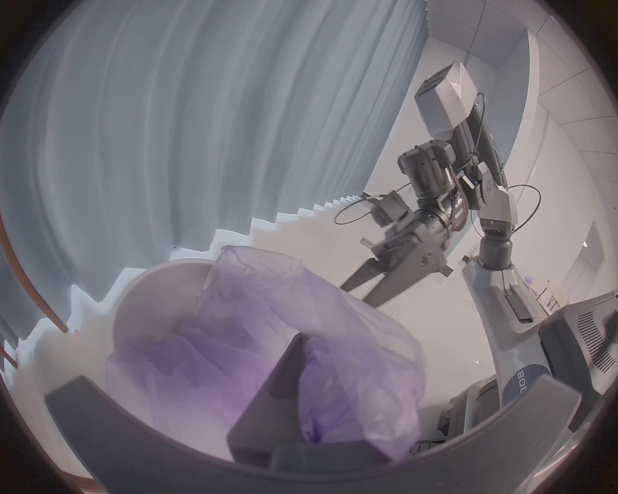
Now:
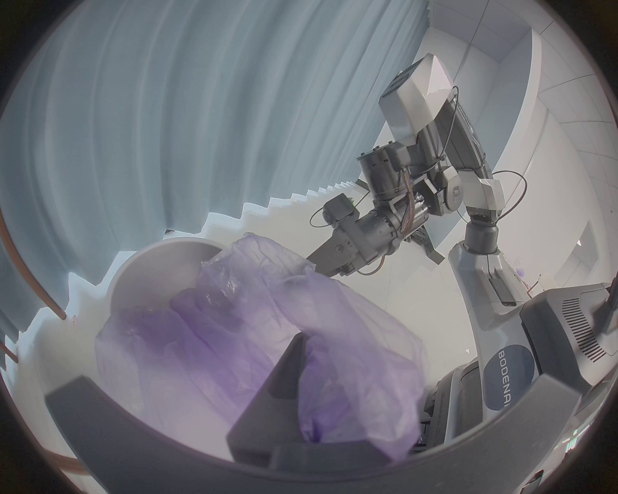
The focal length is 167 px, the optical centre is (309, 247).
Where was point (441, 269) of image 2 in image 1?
[450, 282]
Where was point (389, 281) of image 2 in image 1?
[400, 297]
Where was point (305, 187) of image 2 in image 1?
[312, 201]
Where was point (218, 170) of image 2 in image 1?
[226, 186]
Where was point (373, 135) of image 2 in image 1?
[377, 147]
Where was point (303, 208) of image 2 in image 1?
[310, 223]
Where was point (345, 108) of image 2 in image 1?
[351, 122]
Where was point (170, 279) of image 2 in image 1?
[177, 301]
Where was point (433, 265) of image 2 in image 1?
[441, 278]
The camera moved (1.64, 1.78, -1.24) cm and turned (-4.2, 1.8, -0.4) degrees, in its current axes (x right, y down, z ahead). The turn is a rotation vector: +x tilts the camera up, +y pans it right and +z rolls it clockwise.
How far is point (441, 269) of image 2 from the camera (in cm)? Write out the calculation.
Same point in image 1: (450, 282)
Lens distortion: too large to triangulate
Depth ~ 122.8 cm
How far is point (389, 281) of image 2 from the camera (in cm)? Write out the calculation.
Same point in image 1: (400, 297)
Lens distortion: too large to triangulate
Depth ~ 80.1 cm
